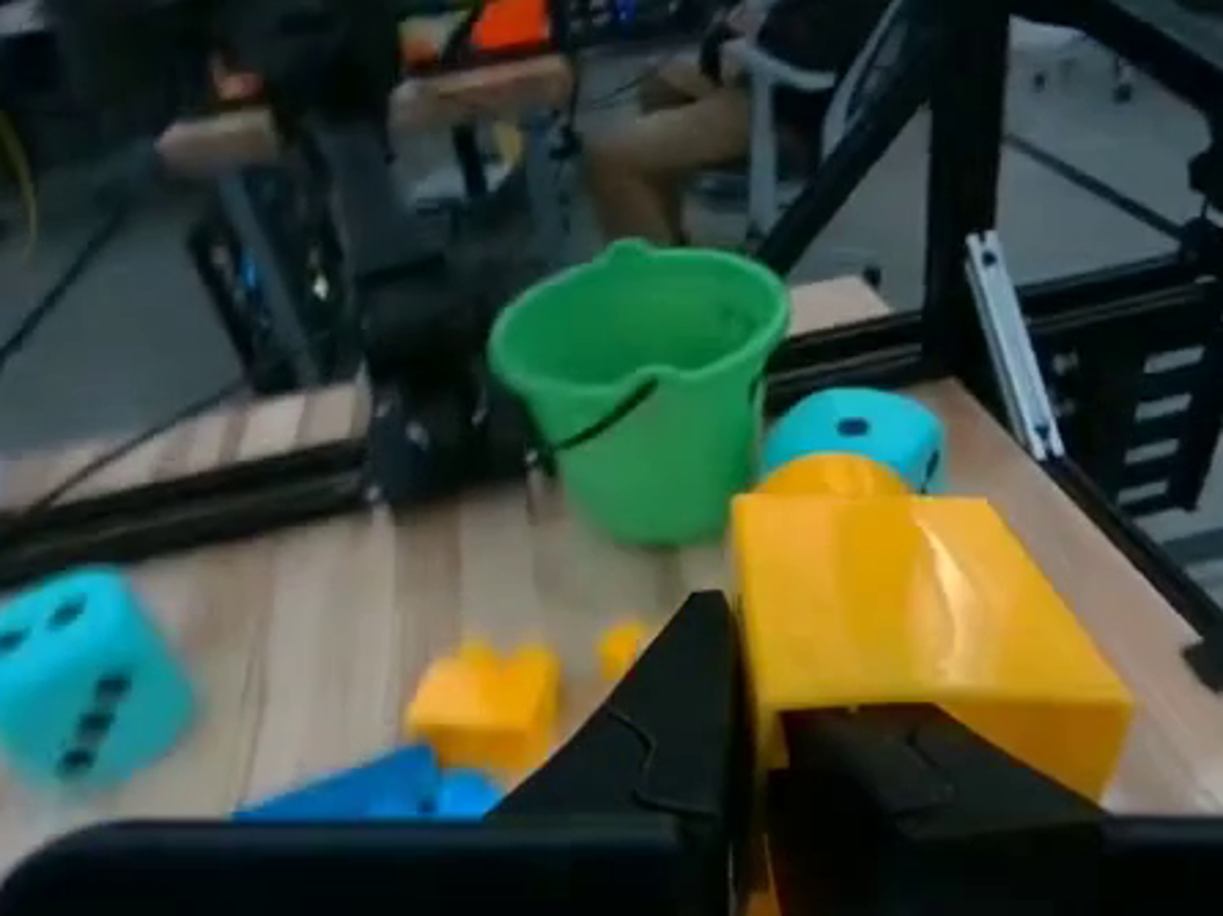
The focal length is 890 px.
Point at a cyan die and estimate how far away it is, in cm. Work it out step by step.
Pixel: (75, 678)
Endpoints: (17, 599), (133, 773)
Apparent size = sqrt((133 - 17)^2 + (773 - 599)^2) = 209 px
Actual size: about 10.6 cm
Distance from the camera = focal length * actual size / apparent size = 890 * 10.6 / 209 = 45.1 cm
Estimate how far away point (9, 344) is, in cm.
316.3
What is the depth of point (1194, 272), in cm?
67.1
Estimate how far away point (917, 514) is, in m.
0.106
